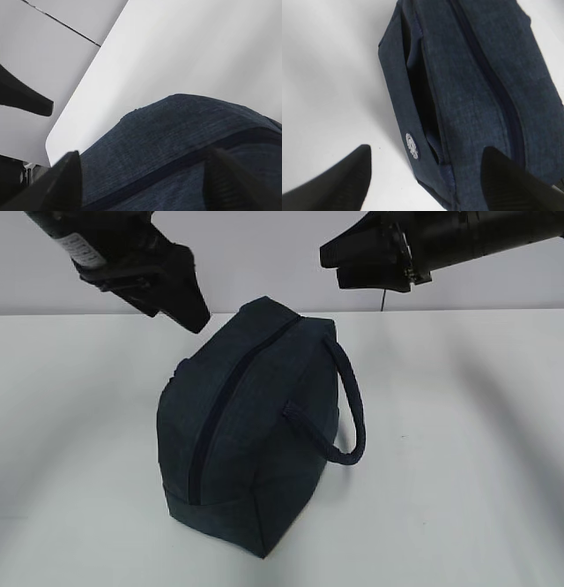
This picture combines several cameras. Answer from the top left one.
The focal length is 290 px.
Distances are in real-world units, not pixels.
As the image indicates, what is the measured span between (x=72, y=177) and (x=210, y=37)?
16.65 inches

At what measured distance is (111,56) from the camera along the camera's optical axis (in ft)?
2.43

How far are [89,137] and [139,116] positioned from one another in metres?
0.47

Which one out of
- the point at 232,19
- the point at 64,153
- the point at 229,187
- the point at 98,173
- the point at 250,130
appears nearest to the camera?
the point at 229,187

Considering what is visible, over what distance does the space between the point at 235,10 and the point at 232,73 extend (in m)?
0.11

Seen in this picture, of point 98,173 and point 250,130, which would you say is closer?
point 250,130

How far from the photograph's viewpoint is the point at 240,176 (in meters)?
0.09

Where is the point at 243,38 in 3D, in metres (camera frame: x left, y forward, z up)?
(-0.148, 0.424, 0.097)

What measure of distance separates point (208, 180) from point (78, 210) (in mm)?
51

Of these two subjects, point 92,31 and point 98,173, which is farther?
point 92,31

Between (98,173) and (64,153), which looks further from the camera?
(64,153)

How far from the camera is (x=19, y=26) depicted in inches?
27.99

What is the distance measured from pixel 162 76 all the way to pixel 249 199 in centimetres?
46.6

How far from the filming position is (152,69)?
0.57 meters

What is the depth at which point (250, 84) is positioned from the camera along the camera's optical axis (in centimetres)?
38.4

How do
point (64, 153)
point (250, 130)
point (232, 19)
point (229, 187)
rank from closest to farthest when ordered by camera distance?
1. point (229, 187)
2. point (250, 130)
3. point (232, 19)
4. point (64, 153)

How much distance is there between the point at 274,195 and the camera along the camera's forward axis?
83 mm

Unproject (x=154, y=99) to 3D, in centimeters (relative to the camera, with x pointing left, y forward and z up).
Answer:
(-2.4, 53.2, 1.1)

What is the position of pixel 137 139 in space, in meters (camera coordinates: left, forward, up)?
(0.003, 0.210, -0.025)

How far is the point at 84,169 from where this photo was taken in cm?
23.0

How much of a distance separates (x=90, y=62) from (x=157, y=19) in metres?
0.27

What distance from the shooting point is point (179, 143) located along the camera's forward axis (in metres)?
0.19

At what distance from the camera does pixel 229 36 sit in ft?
1.47
